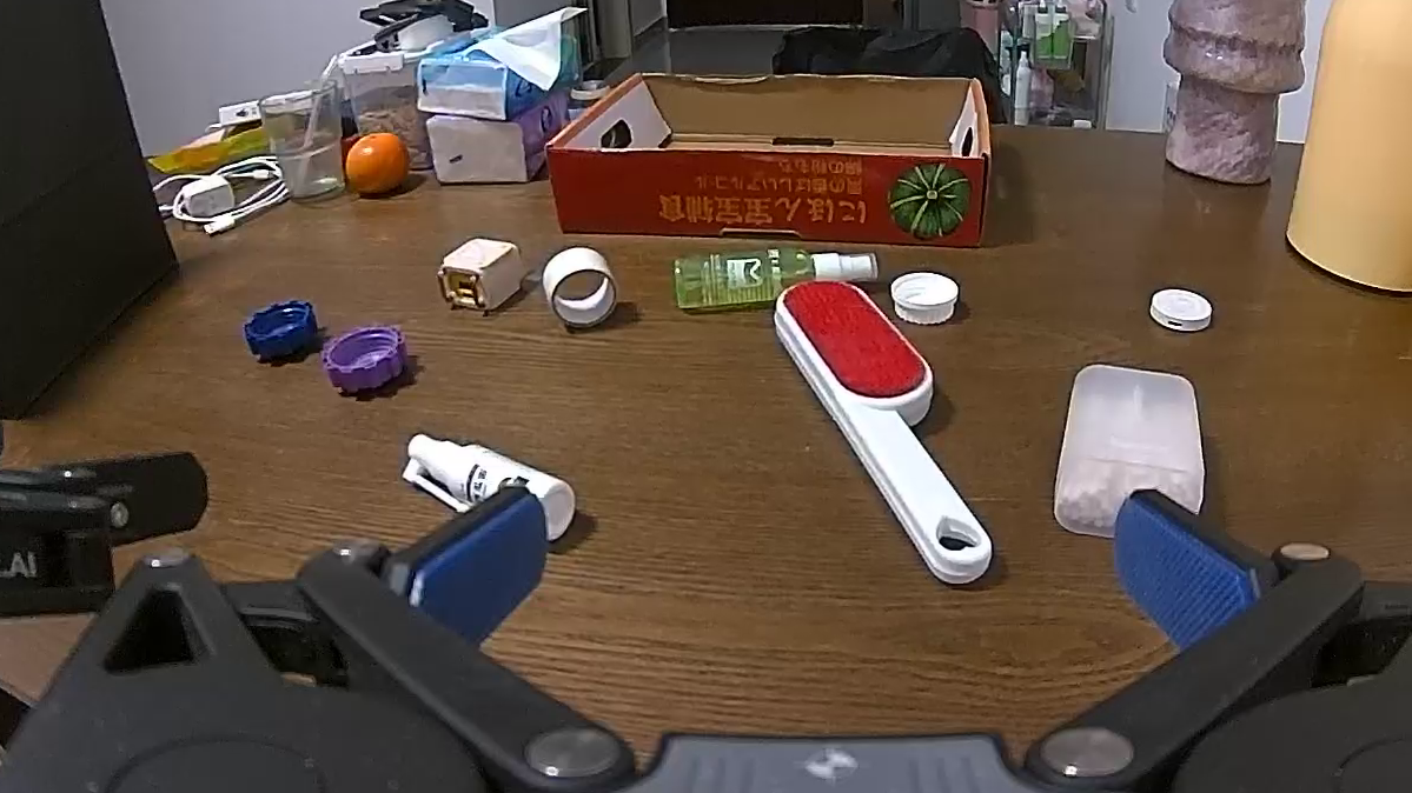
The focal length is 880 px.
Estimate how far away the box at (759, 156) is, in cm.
65.3
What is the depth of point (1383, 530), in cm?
36.2
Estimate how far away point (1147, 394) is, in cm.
40.4
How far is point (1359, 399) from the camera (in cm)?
46.1
